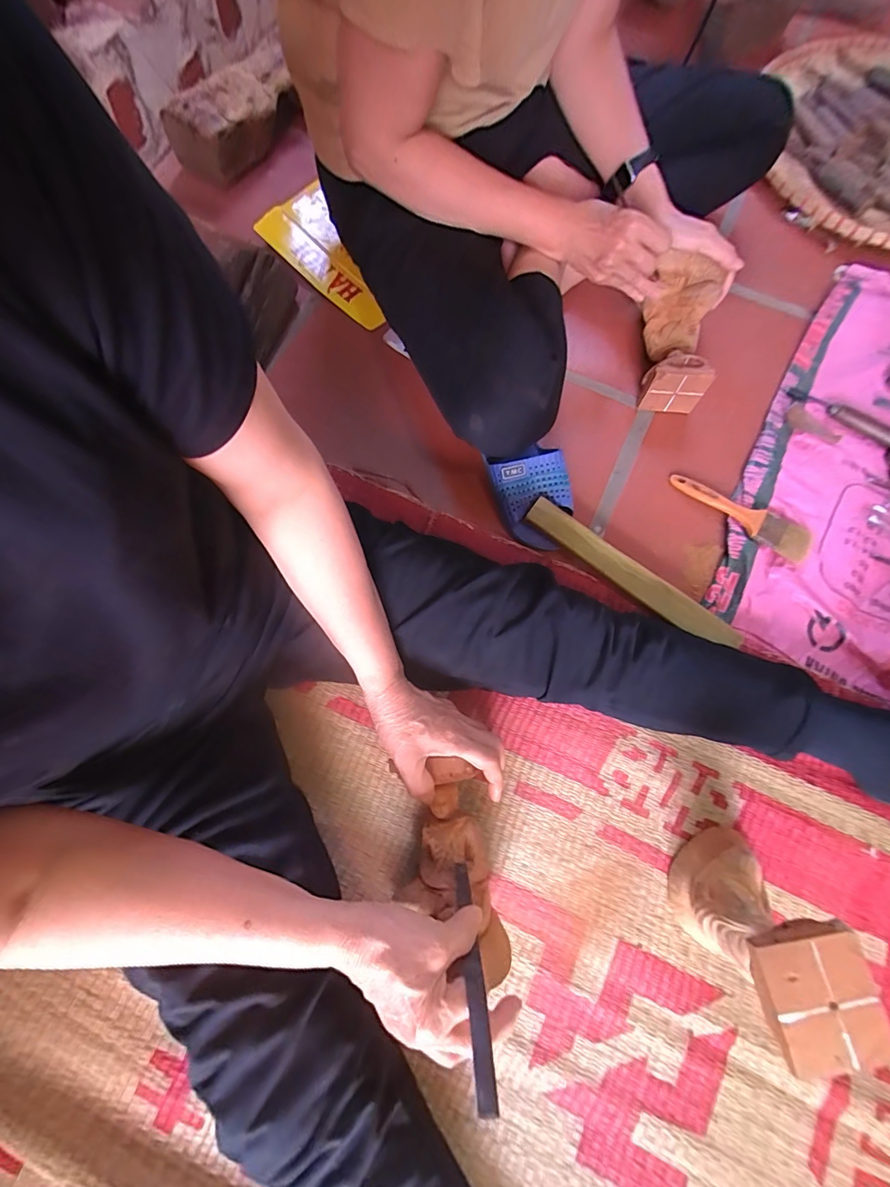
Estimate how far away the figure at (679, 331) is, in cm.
57.6
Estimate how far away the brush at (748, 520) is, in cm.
55.2
